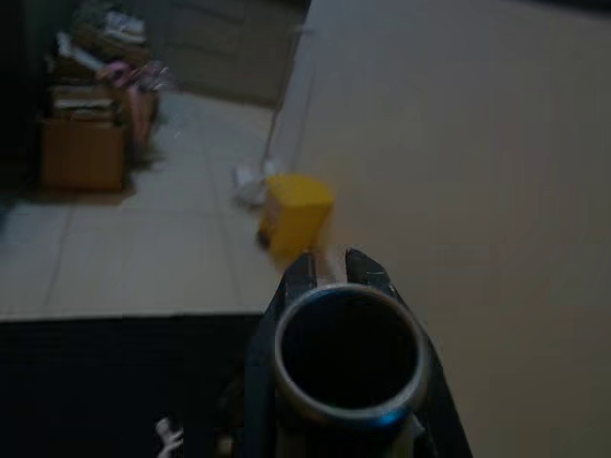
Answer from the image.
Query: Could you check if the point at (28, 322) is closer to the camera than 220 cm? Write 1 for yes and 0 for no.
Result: 1
